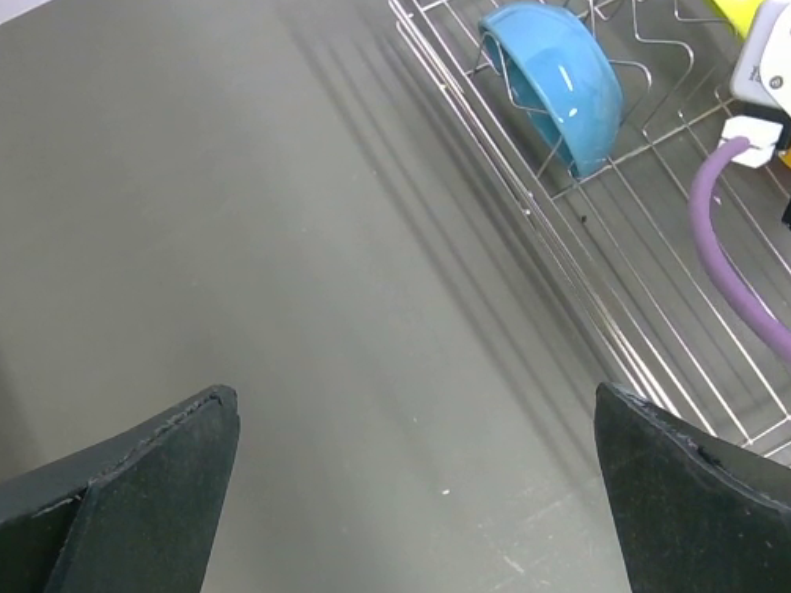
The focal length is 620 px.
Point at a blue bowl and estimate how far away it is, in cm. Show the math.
Position in the image: (563, 79)
Endpoints: (513, 4), (608, 154)
Apparent size = sqrt((608 - 513)**2 + (154 - 4)**2) = 178 px
Actual size ~ 10.3 cm
Distance from the camera = focal length * actual size / apparent size = 620 * 10.3 / 178 = 35.9 cm
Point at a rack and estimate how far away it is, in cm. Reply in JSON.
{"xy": [664, 334], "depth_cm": 40.9}
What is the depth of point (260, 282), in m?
0.423
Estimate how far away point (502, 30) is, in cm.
34.1
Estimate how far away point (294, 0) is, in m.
0.472
